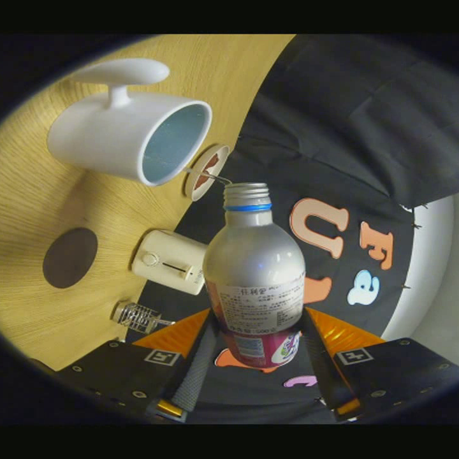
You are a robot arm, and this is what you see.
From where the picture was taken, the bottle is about 104 millimetres away.
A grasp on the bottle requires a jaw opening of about 57 millimetres.
